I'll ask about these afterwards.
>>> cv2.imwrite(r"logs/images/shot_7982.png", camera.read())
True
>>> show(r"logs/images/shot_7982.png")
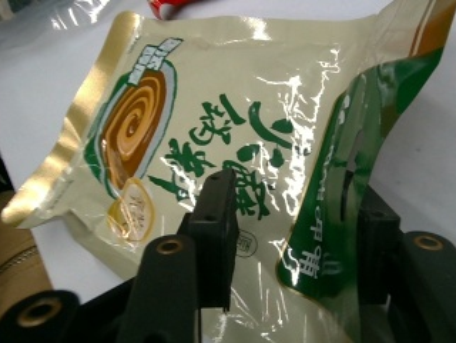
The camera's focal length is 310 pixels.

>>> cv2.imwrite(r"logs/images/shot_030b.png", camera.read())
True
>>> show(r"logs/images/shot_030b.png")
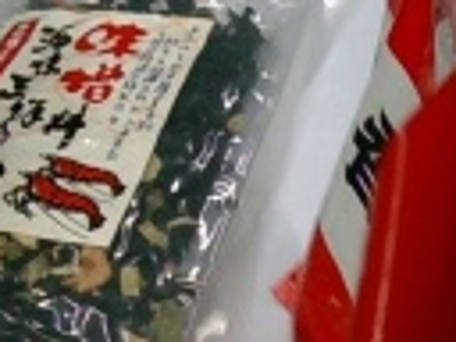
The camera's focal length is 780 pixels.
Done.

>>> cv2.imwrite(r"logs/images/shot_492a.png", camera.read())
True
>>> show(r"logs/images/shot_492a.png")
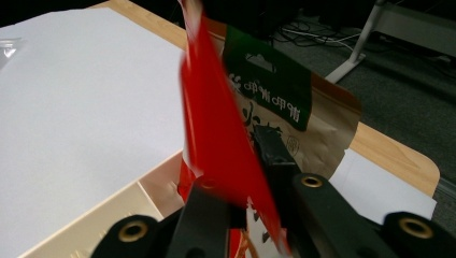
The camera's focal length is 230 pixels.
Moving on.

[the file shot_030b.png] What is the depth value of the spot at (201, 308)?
27.3cm

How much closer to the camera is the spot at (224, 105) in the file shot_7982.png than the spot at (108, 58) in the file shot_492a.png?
30.8cm

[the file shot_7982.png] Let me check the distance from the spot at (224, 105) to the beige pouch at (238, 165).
2.9cm

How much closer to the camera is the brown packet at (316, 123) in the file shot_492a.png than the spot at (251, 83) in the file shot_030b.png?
19.7cm

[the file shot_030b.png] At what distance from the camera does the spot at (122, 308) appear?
27.2cm

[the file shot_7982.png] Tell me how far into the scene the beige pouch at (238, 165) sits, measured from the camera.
10.1cm

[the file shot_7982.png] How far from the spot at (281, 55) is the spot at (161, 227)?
7.4cm

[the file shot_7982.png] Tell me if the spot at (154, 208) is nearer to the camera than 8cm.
nope

